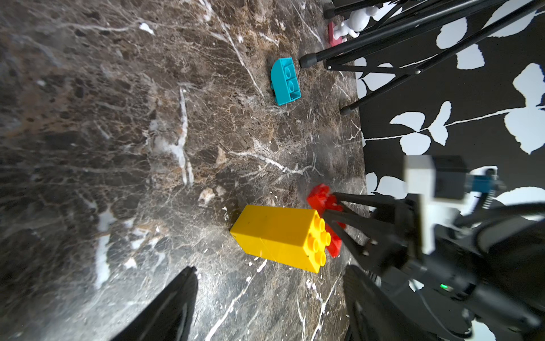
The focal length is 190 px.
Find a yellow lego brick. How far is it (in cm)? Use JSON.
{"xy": [281, 235], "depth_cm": 14.5}
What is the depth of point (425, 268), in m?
0.19
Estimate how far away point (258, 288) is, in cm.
20.2
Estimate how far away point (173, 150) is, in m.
0.14
